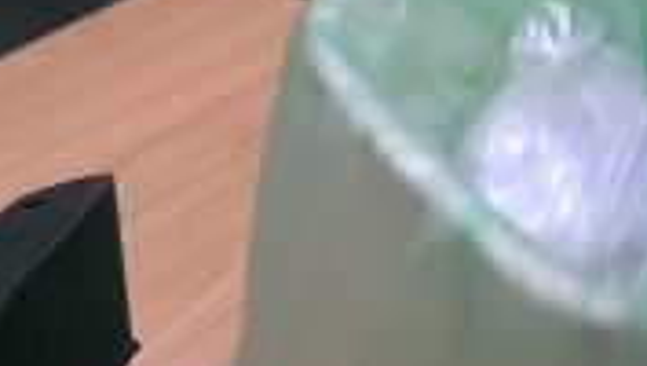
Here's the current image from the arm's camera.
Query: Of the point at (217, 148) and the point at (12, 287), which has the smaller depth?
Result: point at (12, 287)
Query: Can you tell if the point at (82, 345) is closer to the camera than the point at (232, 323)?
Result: Yep
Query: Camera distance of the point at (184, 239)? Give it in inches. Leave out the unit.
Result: 14.0
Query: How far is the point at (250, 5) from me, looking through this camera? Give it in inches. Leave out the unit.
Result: 19.3
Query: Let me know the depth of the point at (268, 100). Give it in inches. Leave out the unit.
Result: 16.4
